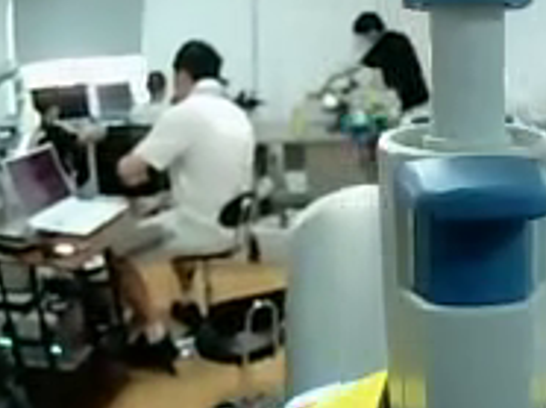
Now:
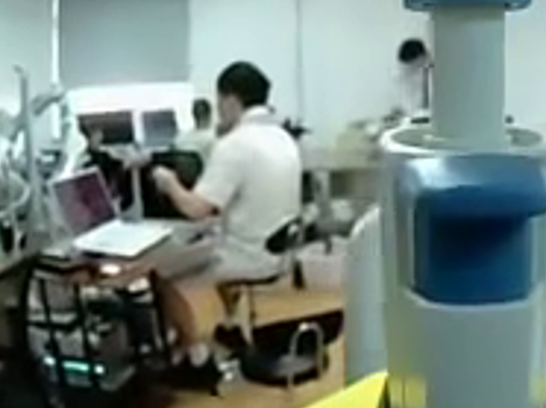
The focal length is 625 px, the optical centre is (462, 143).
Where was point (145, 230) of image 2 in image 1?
[100, 207]
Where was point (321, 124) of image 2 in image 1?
[276, 96]
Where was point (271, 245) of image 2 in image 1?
[224, 218]
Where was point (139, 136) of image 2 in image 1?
[94, 110]
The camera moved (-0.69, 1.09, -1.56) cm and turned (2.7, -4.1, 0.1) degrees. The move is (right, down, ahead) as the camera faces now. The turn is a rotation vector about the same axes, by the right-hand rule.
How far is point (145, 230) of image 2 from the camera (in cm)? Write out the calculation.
Same point in image 1: (100, 207)
Lens distortion: too large to triangulate
Estimated depth ≈ 209.9 cm
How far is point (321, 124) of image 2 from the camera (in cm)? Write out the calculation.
Same point in image 1: (276, 96)
Lens distortion: too large to triangulate
Estimated depth ≈ 529.4 cm
